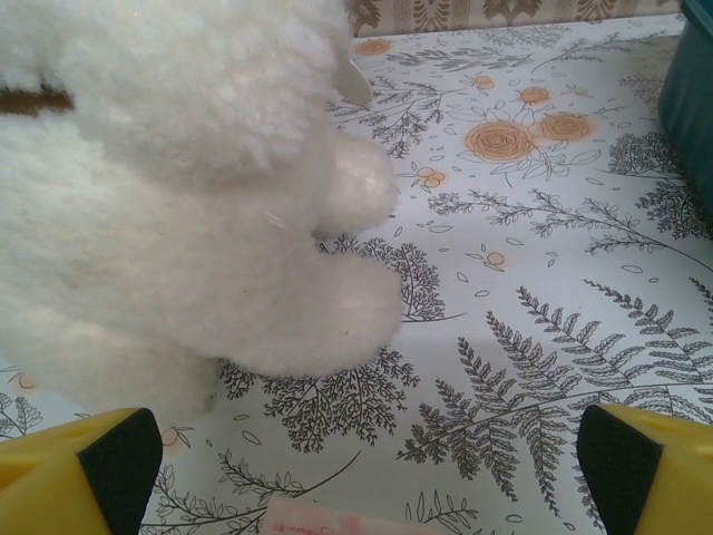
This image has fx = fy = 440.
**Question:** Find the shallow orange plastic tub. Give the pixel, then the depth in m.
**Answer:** This photo doesn't show any shallow orange plastic tub.

**Question:** Which one is deeper in the image, the point at (344,192) or the point at (603,120)?
**Answer:** the point at (603,120)

**Question:** Locate a teddy bear with one point.
**Answer:** (167,178)

